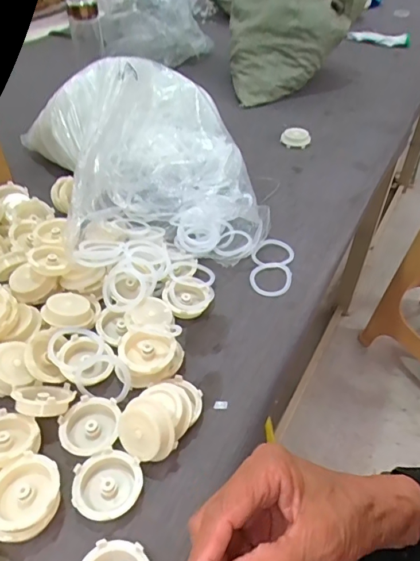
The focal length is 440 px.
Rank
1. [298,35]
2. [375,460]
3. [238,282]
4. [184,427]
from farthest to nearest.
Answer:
[375,460], [298,35], [238,282], [184,427]

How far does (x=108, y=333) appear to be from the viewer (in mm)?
523

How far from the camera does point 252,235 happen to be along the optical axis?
64.0 cm

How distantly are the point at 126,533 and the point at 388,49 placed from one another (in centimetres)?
183.4

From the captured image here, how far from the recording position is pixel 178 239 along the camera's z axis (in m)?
0.624

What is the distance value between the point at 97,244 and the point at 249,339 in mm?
232

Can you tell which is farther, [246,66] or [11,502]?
[246,66]

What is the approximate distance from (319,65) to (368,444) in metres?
1.007

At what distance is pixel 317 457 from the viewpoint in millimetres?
1118

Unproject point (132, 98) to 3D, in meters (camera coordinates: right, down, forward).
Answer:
(-0.129, -0.300, 0.721)

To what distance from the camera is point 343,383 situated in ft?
4.338

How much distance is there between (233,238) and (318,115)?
0.493m

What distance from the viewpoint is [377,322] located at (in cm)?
135.7

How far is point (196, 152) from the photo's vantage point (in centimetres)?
73.8

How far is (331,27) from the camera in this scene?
1.054 meters

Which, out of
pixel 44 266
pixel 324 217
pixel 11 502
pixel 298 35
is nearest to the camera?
pixel 11 502

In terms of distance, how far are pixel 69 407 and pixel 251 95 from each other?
87.1 cm

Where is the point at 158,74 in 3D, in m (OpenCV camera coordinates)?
(-0.091, -0.365, 0.775)

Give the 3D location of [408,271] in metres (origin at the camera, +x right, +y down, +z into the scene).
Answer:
(0.526, -0.024, 1.157)

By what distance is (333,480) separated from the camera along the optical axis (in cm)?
27.8

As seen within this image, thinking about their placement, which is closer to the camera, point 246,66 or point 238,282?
point 238,282

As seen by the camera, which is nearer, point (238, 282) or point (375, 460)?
point (238, 282)

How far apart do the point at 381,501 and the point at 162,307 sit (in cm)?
30.5
